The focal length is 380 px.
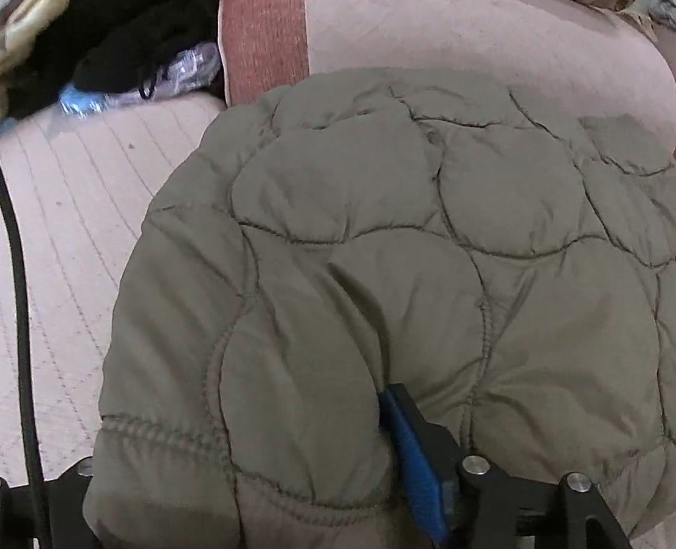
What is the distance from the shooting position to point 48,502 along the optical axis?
0.167ft

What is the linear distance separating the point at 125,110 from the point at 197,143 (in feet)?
0.41

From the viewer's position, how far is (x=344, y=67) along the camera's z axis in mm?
365

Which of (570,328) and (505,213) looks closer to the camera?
(570,328)

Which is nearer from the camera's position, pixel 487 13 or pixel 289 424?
pixel 289 424

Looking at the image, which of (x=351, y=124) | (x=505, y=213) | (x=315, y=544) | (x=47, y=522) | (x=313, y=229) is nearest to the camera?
(x=47, y=522)

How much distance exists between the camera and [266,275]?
127 mm

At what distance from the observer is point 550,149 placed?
0.19 m

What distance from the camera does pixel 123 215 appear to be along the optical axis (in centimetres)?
28.1

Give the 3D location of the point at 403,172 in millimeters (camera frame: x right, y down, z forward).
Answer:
(33, -50, 179)

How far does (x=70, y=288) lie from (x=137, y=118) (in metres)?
0.24

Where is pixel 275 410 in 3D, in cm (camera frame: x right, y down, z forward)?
(-1.7, 3.8, 9.8)

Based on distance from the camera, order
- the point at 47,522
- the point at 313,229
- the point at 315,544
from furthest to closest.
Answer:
1. the point at 313,229
2. the point at 315,544
3. the point at 47,522

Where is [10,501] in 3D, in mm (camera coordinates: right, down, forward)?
(-74, 53, 49)

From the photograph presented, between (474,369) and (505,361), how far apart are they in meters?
0.01

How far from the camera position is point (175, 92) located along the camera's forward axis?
0.40 metres

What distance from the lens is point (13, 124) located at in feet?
1.20

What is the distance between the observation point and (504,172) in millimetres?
182

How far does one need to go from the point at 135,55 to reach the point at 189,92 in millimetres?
94

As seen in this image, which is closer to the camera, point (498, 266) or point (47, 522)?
point (47, 522)

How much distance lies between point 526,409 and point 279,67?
395 millimetres

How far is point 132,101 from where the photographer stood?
37.8 cm

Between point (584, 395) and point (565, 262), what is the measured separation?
0.06m
